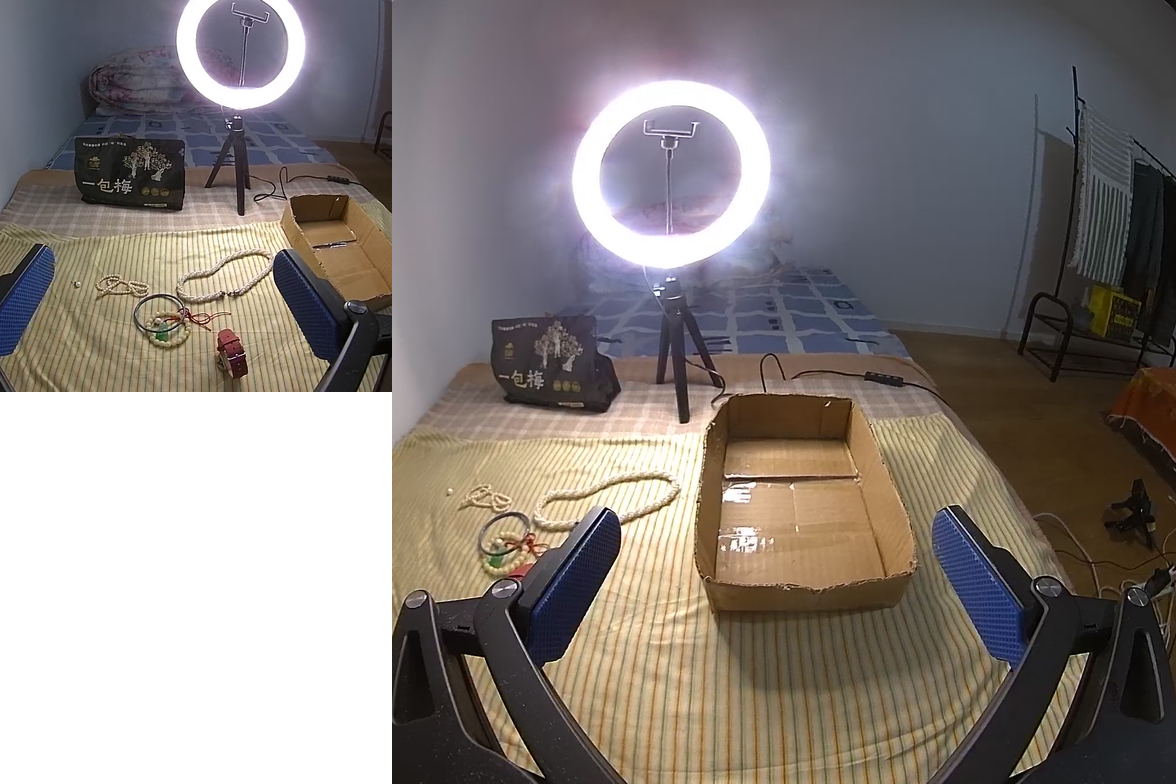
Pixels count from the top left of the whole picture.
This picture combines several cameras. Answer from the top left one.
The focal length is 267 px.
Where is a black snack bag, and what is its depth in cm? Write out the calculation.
Location: (130, 175)
Edge pixels: (74, 167), (185, 175)
Size in the image = √((185 − 74)² + (175 − 167)²) = 111 px
Real size ≈ 23.6 cm
Distance from the camera = focal length × real size / size in the image = 267 × 23.6 / 111 = 56.8 cm
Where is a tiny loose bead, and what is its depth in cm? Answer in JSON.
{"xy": [75, 283], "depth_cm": 36.6}
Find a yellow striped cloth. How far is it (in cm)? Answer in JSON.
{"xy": [82, 375], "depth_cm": 23.9}
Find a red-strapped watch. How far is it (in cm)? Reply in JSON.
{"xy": [232, 352], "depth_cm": 22.7}
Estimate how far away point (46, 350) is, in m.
0.263
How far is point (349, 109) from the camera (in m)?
1.708
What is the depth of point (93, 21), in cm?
129.7
